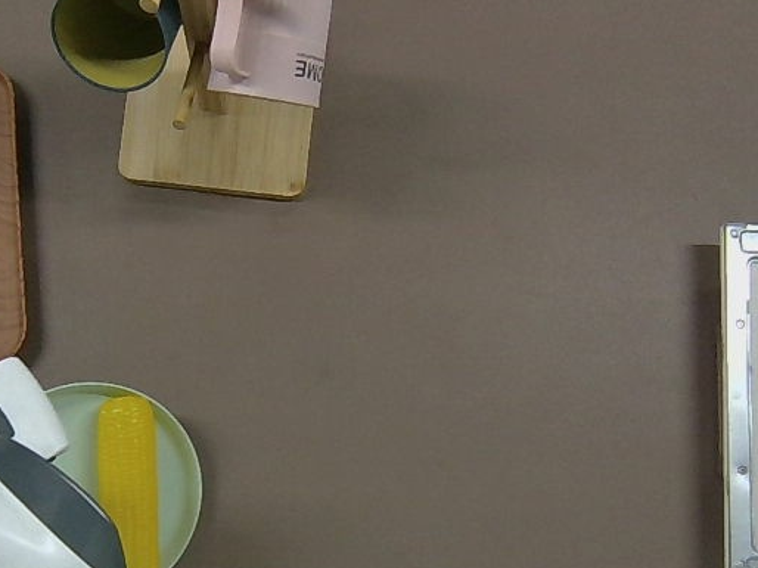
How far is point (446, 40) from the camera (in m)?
0.883
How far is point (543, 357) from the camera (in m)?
0.855
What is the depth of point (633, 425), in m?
0.851
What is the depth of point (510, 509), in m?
0.848
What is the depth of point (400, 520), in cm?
84.4
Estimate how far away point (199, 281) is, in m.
0.867
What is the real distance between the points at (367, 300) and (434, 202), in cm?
10.5
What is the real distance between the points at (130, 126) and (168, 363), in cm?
20.9
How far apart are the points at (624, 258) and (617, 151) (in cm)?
9.5
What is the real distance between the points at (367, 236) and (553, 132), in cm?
18.6
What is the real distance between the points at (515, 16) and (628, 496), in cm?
42.7
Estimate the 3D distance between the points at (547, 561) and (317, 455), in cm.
21.1
